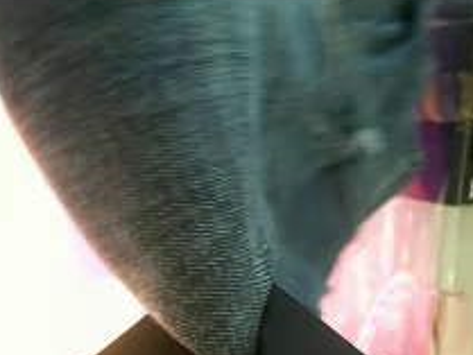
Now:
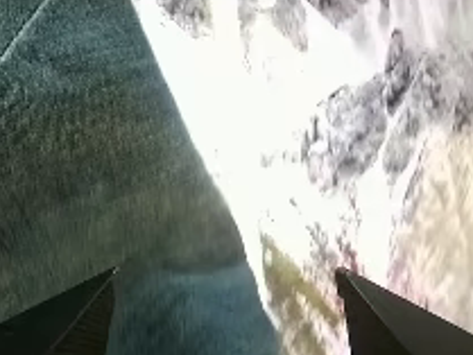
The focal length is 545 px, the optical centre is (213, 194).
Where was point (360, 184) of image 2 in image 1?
[388, 208]
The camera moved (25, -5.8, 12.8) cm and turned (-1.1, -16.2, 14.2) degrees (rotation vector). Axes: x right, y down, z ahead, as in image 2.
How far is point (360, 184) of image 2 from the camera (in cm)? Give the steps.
Match in image 1: (388, 208)
Lens distortion: small
With the camera's turn undone = (388, 208) rotated by (1.1, 16.2, -14.2) degrees = (575, 128)
Shift in x = 575 - 360 = 215 px
Pixels from centre = 575 - 213 = 362 px
Depth = (focal length * move right - pixels from centre * move ahead) / shift = (545 * 25 - 362 * 12.8) / 215 = (13625 - 4633.6) / 215 = 8991.4 / 215 = 41.8 cm
